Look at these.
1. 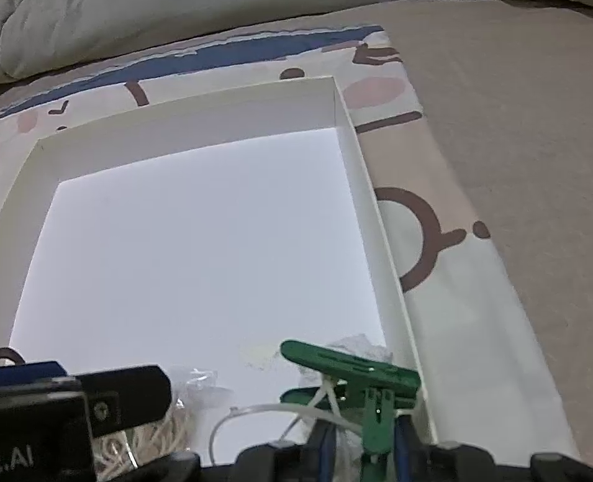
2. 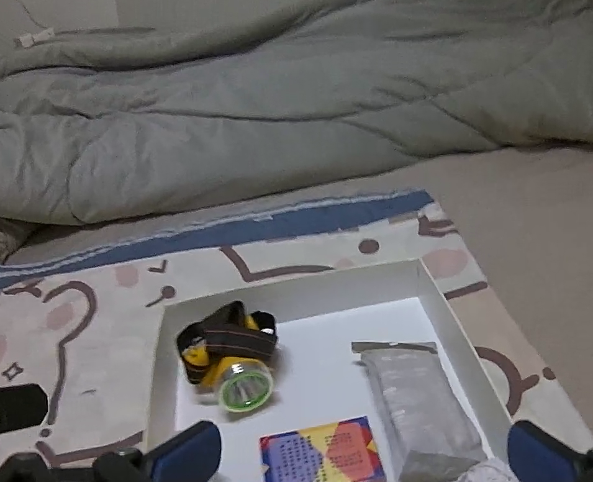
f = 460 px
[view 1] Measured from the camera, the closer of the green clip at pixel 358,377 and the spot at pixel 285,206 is the green clip at pixel 358,377.
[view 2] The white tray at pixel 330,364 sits 43 cm from the camera.
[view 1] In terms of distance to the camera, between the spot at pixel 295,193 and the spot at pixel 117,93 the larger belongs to the spot at pixel 117,93.
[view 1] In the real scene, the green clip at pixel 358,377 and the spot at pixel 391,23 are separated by 55 cm, point to point.
